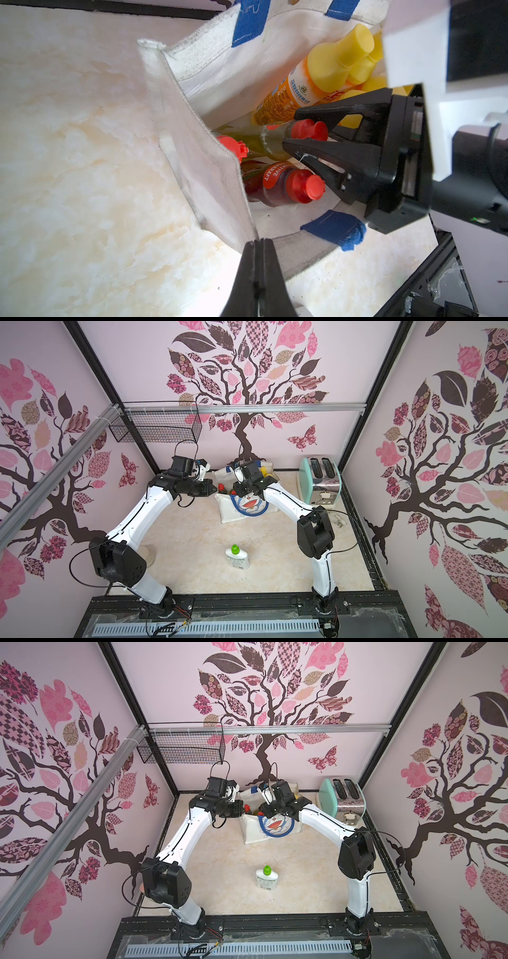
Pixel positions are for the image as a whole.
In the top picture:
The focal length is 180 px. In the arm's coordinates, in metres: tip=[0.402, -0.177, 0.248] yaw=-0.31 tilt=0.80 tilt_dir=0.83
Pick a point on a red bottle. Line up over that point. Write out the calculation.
Red bottle: pixel (264, 189)
Spot straight below the gripper: (256, 252)
Error right in the picture ≈ 0.044 m
Error up in the picture ≈ 0.035 m
Picture right, in the arm's axes = (cos(yaw), sin(yaw)) = (cos(-0.31), sin(-0.31)) = (0.952, -0.305)
Picture up, in the arm's axes = (-sin(yaw), cos(yaw)) = (0.305, 0.952)
Move = error right · picture right + error up · picture up = 0.044 · (0.952, -0.305) + 0.035 · (0.305, 0.952) = (0.053, 0.020) m
Target = tip + move = (0.402, -0.177) + (0.053, 0.020) = (0.455, -0.157) m
Length of the move = √(0.053² + 0.020²) = 0.057 m
Lined up before moving (within 0.02 m)? 0.057 ≥ 0.02, so no
